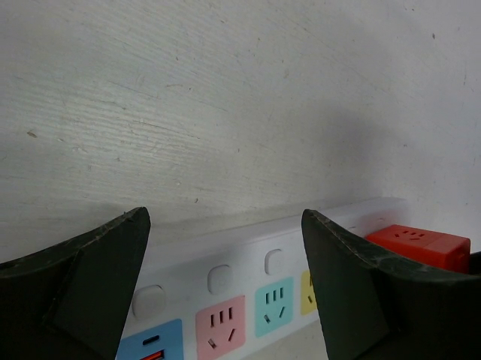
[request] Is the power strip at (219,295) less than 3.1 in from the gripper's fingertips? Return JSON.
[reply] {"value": true}
